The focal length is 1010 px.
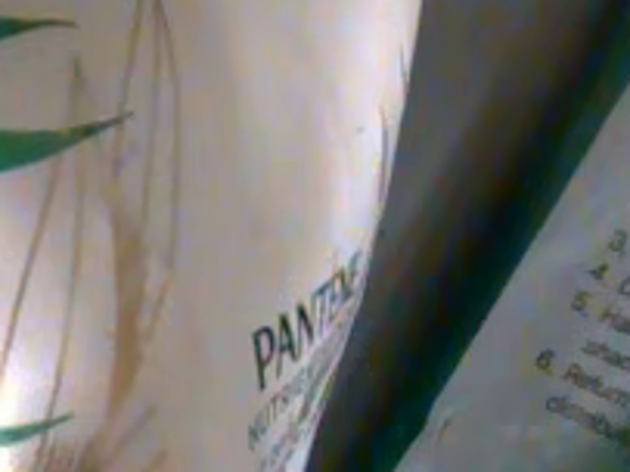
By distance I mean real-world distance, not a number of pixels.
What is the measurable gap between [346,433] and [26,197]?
60mm

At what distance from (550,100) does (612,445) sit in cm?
3.6

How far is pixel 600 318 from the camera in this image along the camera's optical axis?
10.7 centimetres

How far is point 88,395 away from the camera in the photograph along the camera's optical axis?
6.9 centimetres

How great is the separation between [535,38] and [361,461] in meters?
0.050

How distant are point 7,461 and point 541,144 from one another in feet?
0.210

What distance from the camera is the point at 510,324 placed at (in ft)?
0.356

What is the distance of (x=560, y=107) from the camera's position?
0.106m

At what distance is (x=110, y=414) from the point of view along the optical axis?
7.0 centimetres

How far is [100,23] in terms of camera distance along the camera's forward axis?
7.0cm

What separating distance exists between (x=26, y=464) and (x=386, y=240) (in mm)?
53

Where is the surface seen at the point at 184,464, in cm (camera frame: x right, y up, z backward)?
(-1.0, -1.7, -7.4)

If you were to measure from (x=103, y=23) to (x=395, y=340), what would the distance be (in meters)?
0.055

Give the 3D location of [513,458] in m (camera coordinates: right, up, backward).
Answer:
(0.021, -0.024, -0.112)

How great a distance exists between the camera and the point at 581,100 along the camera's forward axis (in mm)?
105

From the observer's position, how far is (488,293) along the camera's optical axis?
4.29 inches

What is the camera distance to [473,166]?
4.24 inches

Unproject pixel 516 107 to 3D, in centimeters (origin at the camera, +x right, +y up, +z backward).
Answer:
(2.0, 1.3, -10.6)
